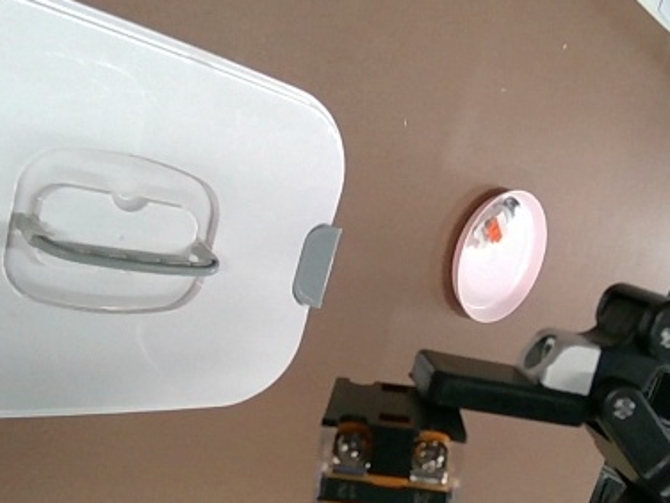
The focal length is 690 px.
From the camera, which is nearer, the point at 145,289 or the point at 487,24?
the point at 145,289

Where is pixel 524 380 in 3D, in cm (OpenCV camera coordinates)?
(4.7, 3.2, 16.5)

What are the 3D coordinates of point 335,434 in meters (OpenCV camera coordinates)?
(0.000, 0.038, 0.141)

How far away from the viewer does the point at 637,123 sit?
3.459ft

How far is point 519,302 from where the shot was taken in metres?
0.97

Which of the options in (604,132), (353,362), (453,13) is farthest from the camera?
(604,132)

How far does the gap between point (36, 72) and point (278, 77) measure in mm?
289

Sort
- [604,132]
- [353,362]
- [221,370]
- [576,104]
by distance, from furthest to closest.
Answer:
1. [604,132]
2. [576,104]
3. [353,362]
4. [221,370]

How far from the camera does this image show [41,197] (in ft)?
1.33

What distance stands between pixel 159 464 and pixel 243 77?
0.41 meters

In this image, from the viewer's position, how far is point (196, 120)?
44.7 cm

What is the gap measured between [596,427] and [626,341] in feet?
0.08

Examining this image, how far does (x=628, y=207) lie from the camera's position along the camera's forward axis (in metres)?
1.12

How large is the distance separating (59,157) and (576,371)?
1.081ft

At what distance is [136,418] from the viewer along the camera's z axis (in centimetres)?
65.5

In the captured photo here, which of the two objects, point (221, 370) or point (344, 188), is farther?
point (344, 188)

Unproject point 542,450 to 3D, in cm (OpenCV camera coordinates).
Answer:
(37.3, 35.7, 118.5)

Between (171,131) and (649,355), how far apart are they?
0.34m

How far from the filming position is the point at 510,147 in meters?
0.88

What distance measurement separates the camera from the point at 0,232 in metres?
0.40

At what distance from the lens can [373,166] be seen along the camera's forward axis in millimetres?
747

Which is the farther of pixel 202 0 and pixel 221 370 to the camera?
pixel 202 0

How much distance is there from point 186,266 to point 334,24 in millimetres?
336
